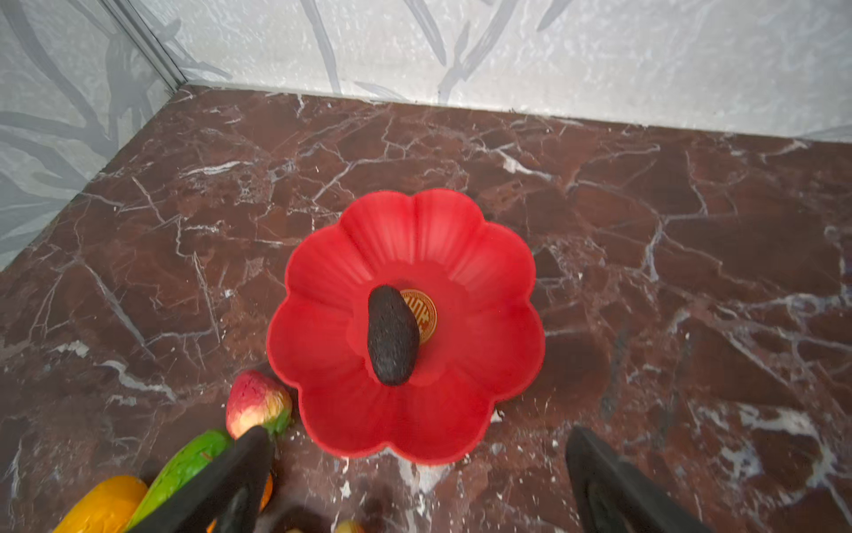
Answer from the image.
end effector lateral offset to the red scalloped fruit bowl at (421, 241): 0.4 inches right
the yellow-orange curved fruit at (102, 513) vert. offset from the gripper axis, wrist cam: 7.4 inches down
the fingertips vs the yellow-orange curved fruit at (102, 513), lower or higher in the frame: Higher
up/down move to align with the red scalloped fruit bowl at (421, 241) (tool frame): 1.7 inches down
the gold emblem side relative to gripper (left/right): Right
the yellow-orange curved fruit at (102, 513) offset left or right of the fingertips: 9.9 inches left
